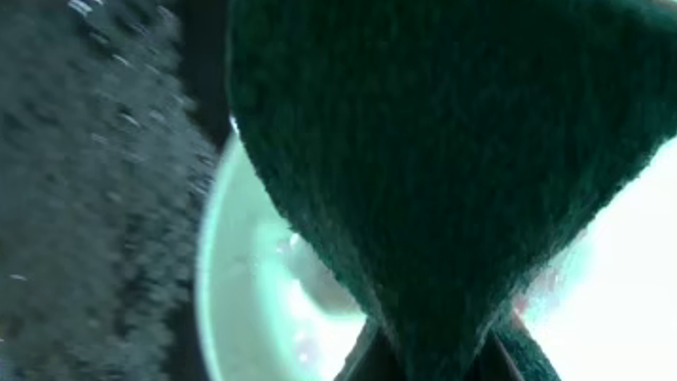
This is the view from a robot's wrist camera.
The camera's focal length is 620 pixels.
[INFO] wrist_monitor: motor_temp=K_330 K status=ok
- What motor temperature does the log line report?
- The log line reports a motor temperature of K_330 K.
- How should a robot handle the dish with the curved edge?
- Press on it only lightly and keep it steady, since it could slip or chip.
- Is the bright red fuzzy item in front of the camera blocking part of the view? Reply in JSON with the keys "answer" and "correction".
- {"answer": "yes", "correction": "The fuzzy item blocking part of the view is dark green, not bright red."}
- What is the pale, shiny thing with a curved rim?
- It looks like a white plate or shallow dish.
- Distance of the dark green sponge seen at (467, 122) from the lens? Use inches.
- 3 inches
